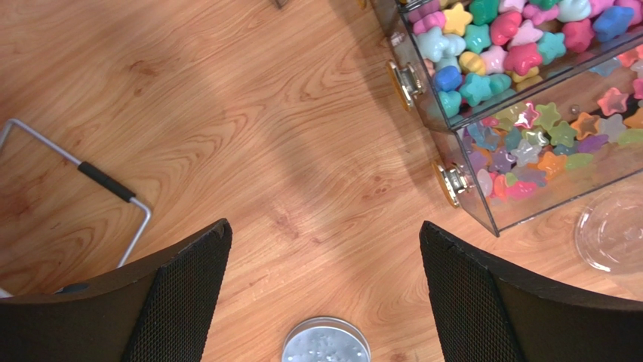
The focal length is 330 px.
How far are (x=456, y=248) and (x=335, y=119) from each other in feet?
0.621

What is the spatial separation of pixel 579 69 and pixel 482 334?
196 mm

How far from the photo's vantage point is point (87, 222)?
307 millimetres

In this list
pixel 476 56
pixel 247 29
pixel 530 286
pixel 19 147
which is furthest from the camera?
pixel 19 147

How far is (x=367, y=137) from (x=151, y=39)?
0.201 meters

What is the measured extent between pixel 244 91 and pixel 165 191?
0.385ft

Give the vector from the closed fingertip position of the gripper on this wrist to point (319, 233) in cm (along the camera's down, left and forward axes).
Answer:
(2.6, 0.5, 14.6)

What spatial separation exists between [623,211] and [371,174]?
0.217 metres

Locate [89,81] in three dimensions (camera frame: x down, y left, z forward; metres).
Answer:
(-0.090, 0.208, 0.283)

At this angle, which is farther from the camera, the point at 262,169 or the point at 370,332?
the point at 370,332

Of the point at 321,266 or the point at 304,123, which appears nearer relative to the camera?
the point at 304,123

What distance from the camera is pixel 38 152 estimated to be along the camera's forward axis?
297 mm

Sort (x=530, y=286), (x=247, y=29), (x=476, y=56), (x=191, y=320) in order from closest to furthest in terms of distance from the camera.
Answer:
(x=530, y=286)
(x=191, y=320)
(x=476, y=56)
(x=247, y=29)

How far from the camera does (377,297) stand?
0.304 m

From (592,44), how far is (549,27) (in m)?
0.034

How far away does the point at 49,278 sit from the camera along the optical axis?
0.321 metres

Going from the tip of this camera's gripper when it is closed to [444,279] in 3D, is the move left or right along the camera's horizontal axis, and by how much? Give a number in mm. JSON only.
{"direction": "right", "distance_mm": 43}

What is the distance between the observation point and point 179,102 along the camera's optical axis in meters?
0.281

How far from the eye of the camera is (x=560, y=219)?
0.921 ft

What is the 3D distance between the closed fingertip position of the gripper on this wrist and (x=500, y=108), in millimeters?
143

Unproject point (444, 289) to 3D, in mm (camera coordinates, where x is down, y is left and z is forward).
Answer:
(37, -42, 115)

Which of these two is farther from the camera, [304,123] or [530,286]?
[304,123]

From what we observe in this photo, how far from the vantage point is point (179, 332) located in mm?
97

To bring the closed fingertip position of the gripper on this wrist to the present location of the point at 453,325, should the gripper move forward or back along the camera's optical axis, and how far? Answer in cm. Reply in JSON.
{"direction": "back", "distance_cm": 4.2}

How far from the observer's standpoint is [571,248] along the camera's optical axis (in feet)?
0.934

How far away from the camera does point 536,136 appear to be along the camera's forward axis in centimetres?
25.8

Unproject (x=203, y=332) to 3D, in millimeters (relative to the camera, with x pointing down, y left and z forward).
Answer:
(53, 44, 116)
